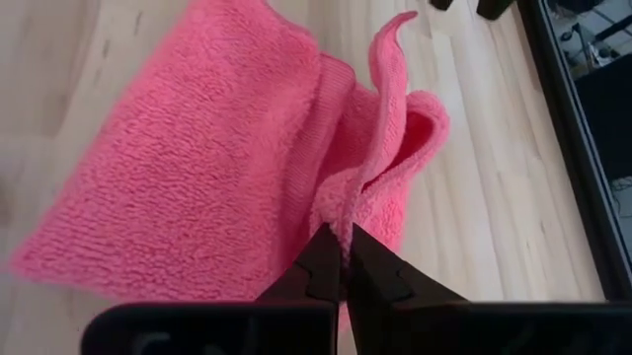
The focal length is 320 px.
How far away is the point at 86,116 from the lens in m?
0.131

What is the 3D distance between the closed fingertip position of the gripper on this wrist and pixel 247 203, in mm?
50

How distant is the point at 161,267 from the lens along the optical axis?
11.7 centimetres

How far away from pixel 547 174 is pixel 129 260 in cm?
33.1

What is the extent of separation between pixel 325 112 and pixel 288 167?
36mm

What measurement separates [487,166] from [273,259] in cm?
19.7

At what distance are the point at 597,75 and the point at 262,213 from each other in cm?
220.5

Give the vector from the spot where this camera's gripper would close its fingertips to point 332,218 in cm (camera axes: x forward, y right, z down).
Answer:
(-1.0, -0.5, -0.6)

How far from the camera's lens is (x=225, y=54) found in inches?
6.01

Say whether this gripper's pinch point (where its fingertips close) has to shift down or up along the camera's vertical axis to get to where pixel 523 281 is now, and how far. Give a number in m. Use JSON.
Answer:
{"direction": "down", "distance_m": 0.056}

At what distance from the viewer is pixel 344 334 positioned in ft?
0.504

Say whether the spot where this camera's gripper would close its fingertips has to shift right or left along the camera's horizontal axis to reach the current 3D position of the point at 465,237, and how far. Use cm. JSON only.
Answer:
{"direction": "right", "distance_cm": 9.0}

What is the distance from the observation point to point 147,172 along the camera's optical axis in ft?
0.407

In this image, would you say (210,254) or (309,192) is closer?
(210,254)

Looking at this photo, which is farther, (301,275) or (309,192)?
(309,192)

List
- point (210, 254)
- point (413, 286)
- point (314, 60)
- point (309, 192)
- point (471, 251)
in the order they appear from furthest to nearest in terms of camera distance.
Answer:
point (471, 251) > point (314, 60) > point (309, 192) > point (210, 254) > point (413, 286)

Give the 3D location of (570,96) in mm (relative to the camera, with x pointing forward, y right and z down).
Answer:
(318, 255, -83)

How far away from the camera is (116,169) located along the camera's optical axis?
12.1cm

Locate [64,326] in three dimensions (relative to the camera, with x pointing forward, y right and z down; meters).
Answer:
(0.107, -0.084, 0.050)

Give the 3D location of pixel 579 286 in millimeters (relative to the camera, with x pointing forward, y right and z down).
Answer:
(261, 217, 89)

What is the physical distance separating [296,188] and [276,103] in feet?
0.144

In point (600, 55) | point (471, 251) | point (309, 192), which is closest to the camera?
point (309, 192)

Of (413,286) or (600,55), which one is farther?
(600,55)

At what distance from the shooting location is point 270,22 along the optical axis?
0.163 metres

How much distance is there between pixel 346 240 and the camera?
91 mm

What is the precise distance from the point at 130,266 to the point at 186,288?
2.1 cm

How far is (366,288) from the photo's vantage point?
2.95 inches
